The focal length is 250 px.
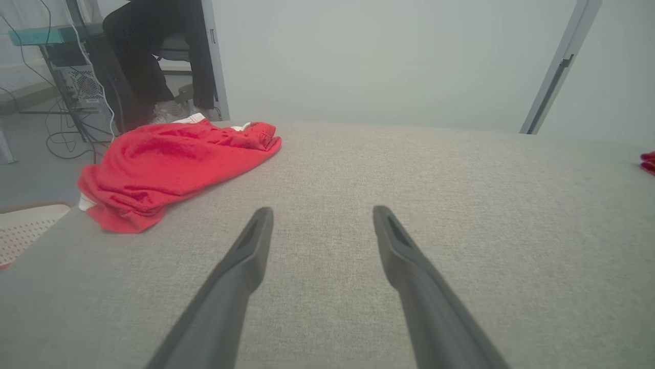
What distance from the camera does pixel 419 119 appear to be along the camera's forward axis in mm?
799

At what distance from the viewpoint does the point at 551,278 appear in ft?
0.702

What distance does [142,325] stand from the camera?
0.180m

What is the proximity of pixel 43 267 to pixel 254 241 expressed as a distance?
0.271 m

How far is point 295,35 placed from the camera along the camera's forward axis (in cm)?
68.7

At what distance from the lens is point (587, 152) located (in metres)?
0.426

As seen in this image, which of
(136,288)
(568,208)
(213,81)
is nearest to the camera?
(136,288)

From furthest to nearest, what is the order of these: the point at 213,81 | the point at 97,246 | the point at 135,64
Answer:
the point at 135,64, the point at 213,81, the point at 97,246

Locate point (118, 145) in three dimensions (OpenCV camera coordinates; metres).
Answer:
(-0.260, -0.041, 0.312)

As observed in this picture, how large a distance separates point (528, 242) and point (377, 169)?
6.90 inches

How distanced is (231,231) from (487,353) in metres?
0.231

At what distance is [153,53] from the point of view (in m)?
1.084

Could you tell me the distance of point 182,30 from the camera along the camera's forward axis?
3.440 feet

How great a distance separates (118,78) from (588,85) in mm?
1619

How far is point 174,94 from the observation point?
1233 mm

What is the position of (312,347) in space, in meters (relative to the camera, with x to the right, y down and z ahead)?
(-0.010, 0.117, 0.175)

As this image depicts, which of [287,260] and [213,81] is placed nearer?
[287,260]

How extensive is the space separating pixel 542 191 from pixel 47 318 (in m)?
0.507

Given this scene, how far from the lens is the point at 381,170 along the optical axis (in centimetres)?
33.5

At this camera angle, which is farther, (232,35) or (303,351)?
(232,35)

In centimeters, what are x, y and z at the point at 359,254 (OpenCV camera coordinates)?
(2.9, 6.8, 22.8)

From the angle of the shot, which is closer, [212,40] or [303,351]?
[303,351]

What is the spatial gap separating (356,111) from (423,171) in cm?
50.7
